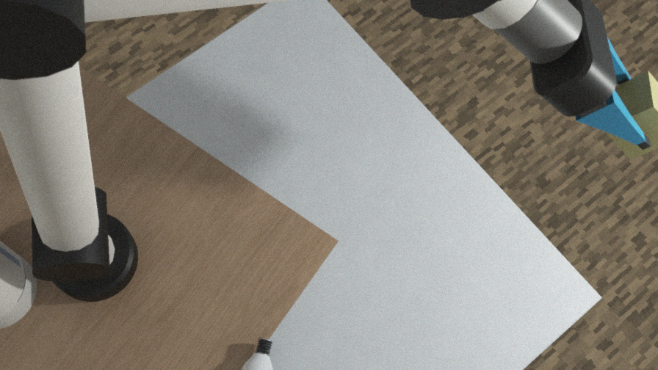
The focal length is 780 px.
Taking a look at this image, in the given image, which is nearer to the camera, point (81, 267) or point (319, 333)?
point (81, 267)

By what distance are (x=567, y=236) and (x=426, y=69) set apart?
54.3 cm

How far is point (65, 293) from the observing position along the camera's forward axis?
0.86m

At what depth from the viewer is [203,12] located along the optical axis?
6.612 feet

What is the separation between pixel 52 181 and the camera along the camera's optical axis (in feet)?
1.88

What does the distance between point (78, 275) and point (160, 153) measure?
20.4cm

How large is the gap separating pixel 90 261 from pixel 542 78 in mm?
447

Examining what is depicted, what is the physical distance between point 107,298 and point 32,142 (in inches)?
15.73

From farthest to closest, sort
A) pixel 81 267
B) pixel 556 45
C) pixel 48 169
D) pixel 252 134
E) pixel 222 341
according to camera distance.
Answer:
pixel 252 134 > pixel 222 341 > pixel 81 267 > pixel 556 45 > pixel 48 169

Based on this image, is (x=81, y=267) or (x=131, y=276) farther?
(x=131, y=276)

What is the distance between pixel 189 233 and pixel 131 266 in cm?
8.0

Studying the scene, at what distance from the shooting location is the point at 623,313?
180.7 centimetres

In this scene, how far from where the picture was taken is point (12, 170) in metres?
0.92

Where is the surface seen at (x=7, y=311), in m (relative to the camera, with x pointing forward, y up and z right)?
(0.819, -0.133, -0.338)

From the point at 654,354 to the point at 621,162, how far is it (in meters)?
0.47

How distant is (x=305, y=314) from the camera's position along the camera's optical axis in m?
0.88

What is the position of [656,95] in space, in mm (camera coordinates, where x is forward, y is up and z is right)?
(671, 77, 282)

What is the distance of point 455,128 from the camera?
1942mm

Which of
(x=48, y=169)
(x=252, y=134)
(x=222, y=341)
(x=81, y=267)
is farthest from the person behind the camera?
(x=252, y=134)

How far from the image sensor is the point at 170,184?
920 millimetres

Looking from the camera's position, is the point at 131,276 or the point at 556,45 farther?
the point at 131,276

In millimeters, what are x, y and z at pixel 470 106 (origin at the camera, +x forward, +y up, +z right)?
(1964, 197, 356)

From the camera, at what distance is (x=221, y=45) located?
0.99 metres
